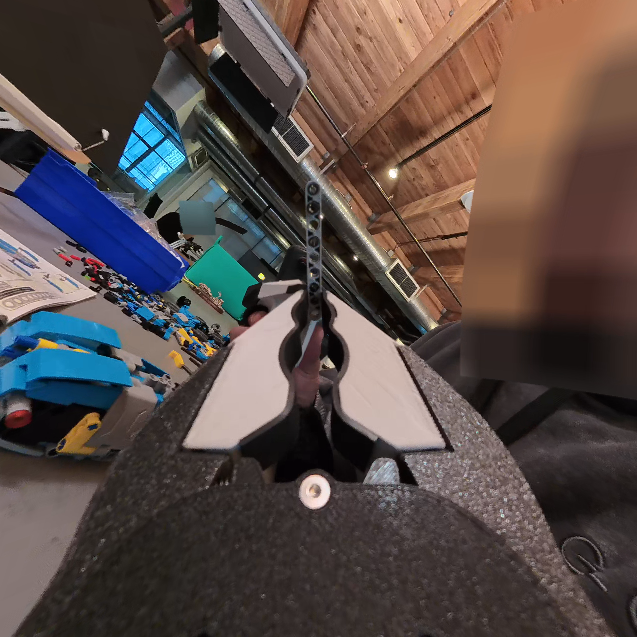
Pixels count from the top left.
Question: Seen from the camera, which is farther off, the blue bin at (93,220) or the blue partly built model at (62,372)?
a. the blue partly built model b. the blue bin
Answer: b

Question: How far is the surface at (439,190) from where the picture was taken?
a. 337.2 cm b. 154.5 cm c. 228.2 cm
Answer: a

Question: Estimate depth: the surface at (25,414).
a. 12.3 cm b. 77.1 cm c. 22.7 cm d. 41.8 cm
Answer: a

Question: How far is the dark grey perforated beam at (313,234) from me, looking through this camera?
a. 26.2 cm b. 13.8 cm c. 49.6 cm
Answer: b

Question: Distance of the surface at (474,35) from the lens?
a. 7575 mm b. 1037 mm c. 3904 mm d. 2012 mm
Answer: d

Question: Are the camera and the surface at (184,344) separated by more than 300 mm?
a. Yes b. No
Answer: a

